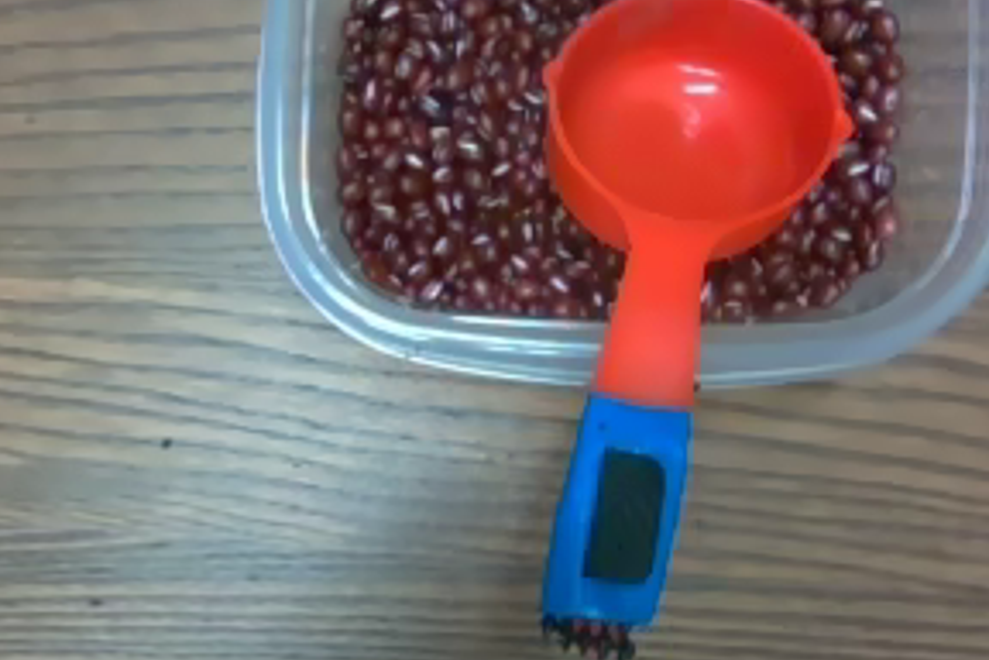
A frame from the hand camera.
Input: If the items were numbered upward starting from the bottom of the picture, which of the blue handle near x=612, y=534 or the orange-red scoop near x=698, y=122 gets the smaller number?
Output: the blue handle
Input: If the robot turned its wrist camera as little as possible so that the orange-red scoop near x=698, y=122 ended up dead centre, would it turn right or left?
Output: right
